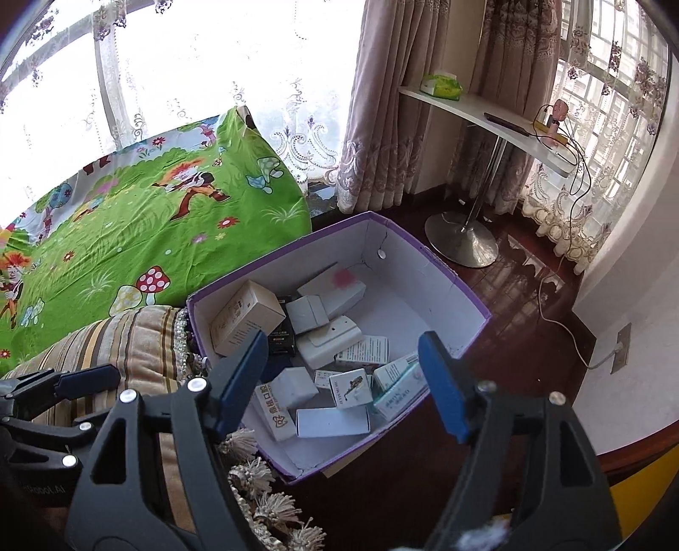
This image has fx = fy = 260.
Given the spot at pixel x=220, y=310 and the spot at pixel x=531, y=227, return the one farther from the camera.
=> The spot at pixel x=531, y=227.
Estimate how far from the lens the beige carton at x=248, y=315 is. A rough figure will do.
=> 293 millimeters.
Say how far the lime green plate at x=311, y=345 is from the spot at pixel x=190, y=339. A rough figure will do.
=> Lime green plate not found.
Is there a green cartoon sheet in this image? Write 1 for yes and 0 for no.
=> 1
